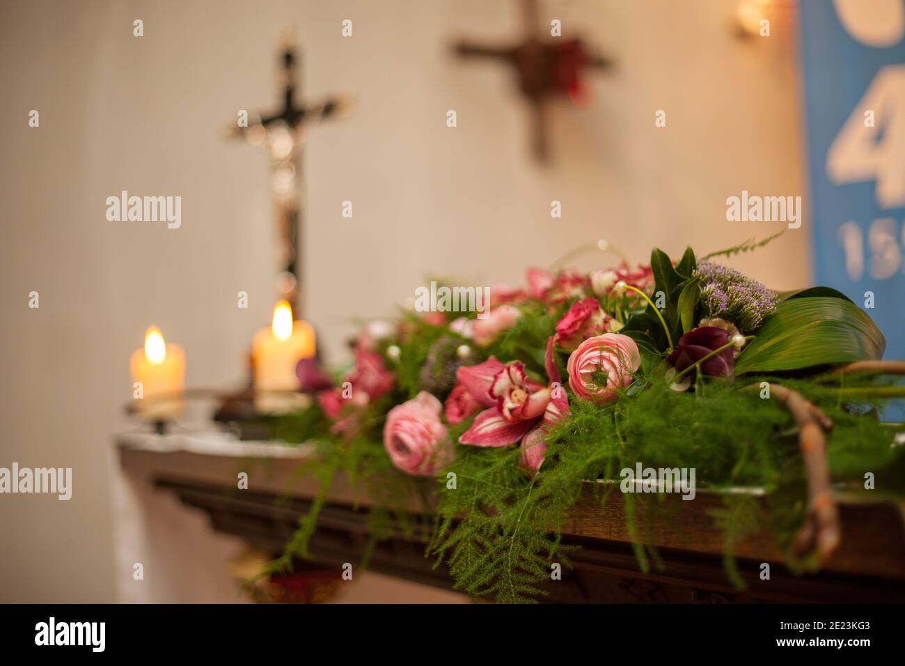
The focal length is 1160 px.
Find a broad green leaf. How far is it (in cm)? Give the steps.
Position in the image: (812, 336)
Opposite edges: (739, 354), (875, 325)
Size in the image = sqrt((875 - 739)**2 + (354 - 325)**2) = 139 px
Real size ~ 10.1 cm
Depth = focal length * real size / size in the image = 1160 * 10.1 / 139 = 84.3 cm
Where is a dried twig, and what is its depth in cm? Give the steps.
Position in the image: (815, 474)
Opposite edges: (796, 391), (824, 561)
Size in the image = sqrt((824 - 796)**2 + (561 - 391)**2) = 172 px
Real size ~ 10.2 cm
Depth = focal length * real size / size in the image = 1160 * 10.2 / 172 = 68.8 cm
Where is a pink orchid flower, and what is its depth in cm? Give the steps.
Position in the image: (513, 405)
Opposite edges: (459, 382), (560, 419)
Size in the image = sqrt((560 - 459)**2 + (419 - 382)**2) = 108 px
Real size ~ 8.5 cm
Depth = focal length * real size / size in the image = 1160 * 8.5 / 108 = 91.3 cm
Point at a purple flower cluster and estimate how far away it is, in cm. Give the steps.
Position in the image: (734, 296)
Opposite edges: (694, 273), (768, 315)
Size in the image = sqrt((768 - 694)**2 + (315 - 273)**2) = 85 px
Real size ~ 6.4 cm
Depth = focal length * real size / size in the image = 1160 * 6.4 / 85 = 87.3 cm
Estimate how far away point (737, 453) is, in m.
0.767
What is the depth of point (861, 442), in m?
0.721
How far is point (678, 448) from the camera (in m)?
0.789
